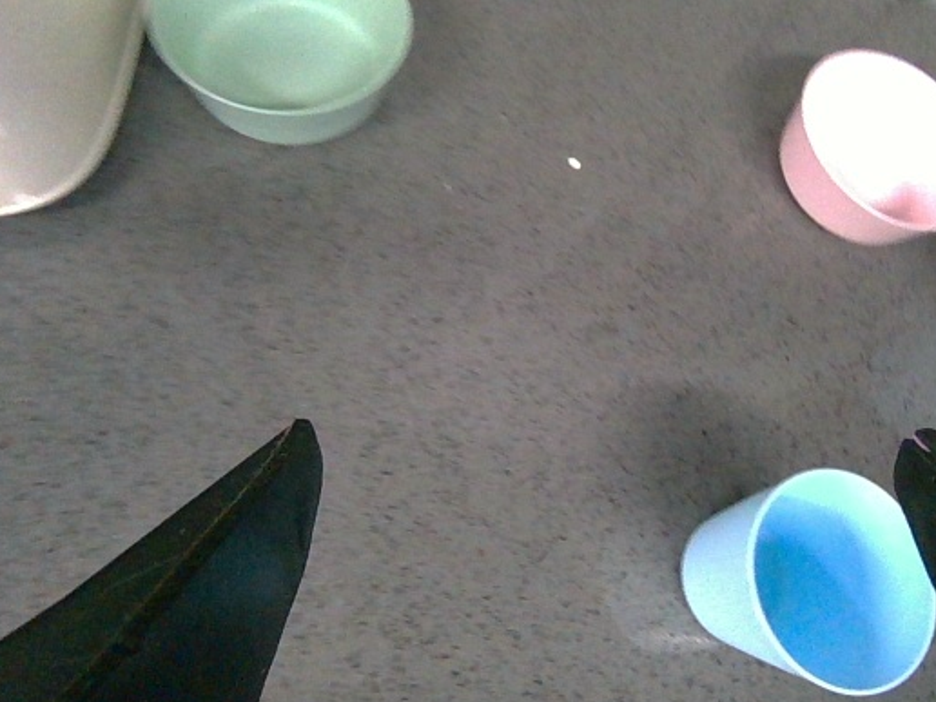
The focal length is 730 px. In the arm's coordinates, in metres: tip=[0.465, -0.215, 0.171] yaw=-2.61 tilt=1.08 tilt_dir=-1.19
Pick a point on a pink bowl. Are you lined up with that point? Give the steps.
Pink bowl: pixel (882, 147)
Spot straight below the gripper: (392, 625)
Offset right in the image ≈ 0.260 m
Offset up in the image ≈ 0.276 m
Image right, in the arm's axes = (cos(yaw), sin(yaw)) = (cos(-2.61), sin(-2.61)) = (-0.862, -0.507)
Image up, in the arm's axes = (-sin(yaw), cos(yaw)) = (0.507, -0.862)
Move = offset right × image right + offset up × image up = 0.260 × (-0.862, -0.507) + 0.276 × (0.507, -0.862) = (-0.084, -0.370) m
New position = tip + move = (0.465, -0.215) + (-0.084, -0.370) = (0.381, -0.585) m
Distance to move = √((-0.084)² + (-0.370)²) = 0.379 m
Lined up (within 0.02 m)? 0.379 ≥ 0.02, so no
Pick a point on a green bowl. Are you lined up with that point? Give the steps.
Green bowl: pixel (280, 28)
Spot straight below the gripper: (392, 625)
Offset right in the image ≈ -0.098 m
Offset up in the image ≈ 0.284 m
Image right, in the arm's axes = (cos(yaw), sin(yaw)) = (cos(-2.61), sin(-2.61)) = (-0.862, -0.507)
Image up, in the arm's axes = (-sin(yaw), cos(yaw)) = (0.507, -0.862)
Move = offset right × image right + offset up × image up = -0.098 × (-0.862, -0.507) + 0.284 × (0.507, -0.862) = (0.228, -0.195) m
New position = tip + move = (0.465, -0.215) + (0.228, -0.195) = (0.693, -0.410) m
Distance to move = √(0.228² + (-0.195)²) = 0.300 m
Lined up (within 0.02 m)? 0.300 ≥ 0.02, so no
